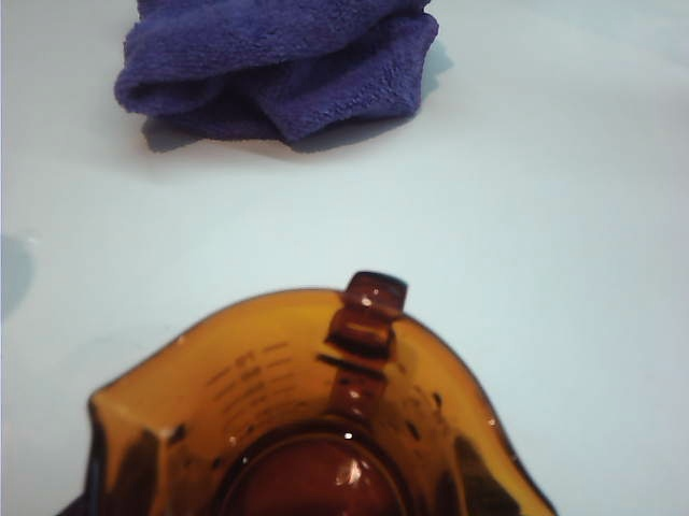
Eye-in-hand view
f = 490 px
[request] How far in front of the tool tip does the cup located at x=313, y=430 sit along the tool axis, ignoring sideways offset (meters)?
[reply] 0.021 m
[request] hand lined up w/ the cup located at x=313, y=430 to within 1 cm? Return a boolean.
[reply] false
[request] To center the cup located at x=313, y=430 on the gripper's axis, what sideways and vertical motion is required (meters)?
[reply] left by 0.001 m, then down by 0.021 m
